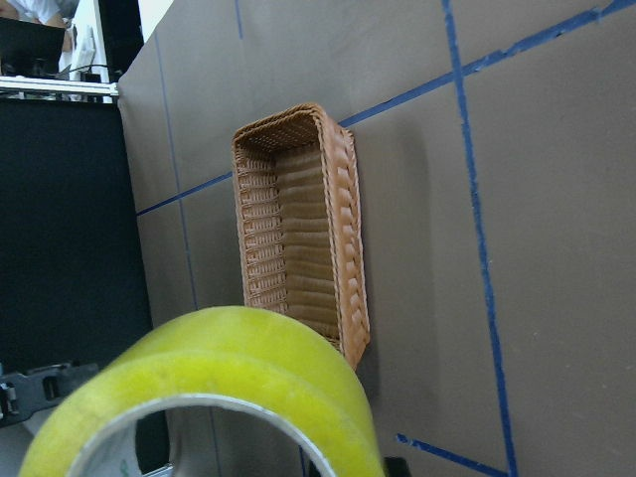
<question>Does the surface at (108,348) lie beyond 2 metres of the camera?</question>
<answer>No.</answer>
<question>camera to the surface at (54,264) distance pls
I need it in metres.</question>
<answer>Approximately 1.308 metres.</answer>
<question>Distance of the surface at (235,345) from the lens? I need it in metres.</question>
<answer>Approximately 0.125 metres.</answer>
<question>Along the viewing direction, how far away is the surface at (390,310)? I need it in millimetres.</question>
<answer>Approximately 554 millimetres.</answer>
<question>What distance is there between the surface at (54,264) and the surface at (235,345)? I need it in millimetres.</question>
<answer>Approximately 1392 millimetres.</answer>
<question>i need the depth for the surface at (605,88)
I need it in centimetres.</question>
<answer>Approximately 33.9 centimetres.</answer>
